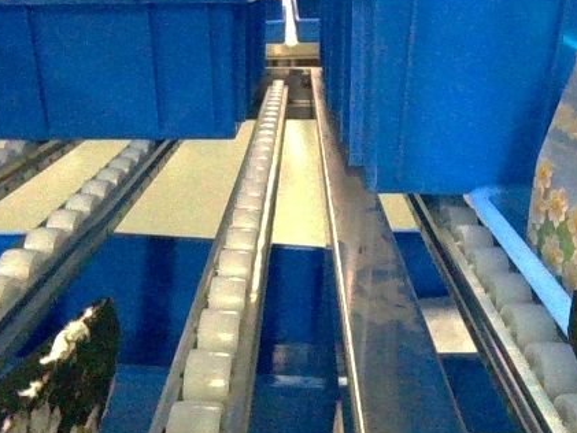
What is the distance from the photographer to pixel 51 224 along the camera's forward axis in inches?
17.80

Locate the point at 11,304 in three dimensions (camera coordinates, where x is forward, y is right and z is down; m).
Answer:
(0.355, -0.175, 0.056)

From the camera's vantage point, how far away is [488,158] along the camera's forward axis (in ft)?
1.317

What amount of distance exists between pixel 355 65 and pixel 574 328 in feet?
1.065

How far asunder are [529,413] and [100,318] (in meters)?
0.224

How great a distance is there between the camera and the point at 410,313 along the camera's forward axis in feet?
0.987

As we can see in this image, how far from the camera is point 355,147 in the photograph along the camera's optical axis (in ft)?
1.398

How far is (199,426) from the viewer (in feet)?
0.823

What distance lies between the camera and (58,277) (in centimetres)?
40.7

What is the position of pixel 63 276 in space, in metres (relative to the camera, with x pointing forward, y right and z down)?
(0.410, -0.165, 0.043)

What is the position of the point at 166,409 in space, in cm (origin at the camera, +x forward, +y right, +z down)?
(26.2, -5.7, 8.9)

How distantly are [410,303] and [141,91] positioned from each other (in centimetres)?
44.6

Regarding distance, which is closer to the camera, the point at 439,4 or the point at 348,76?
the point at 439,4

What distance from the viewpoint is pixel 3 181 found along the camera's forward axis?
609 mm

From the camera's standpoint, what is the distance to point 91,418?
0.090 metres

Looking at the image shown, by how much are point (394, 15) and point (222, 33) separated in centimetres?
29.7

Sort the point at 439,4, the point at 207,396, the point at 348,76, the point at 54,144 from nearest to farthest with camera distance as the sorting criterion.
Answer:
the point at 207,396 → the point at 439,4 → the point at 348,76 → the point at 54,144

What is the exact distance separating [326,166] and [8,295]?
26.4 centimetres

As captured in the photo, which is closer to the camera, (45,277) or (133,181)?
(45,277)

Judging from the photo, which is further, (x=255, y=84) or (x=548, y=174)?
(x=255, y=84)

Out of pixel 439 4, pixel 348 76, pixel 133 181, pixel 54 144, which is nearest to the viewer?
pixel 439 4

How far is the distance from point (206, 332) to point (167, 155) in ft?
1.478

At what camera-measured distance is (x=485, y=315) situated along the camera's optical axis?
12.19 inches
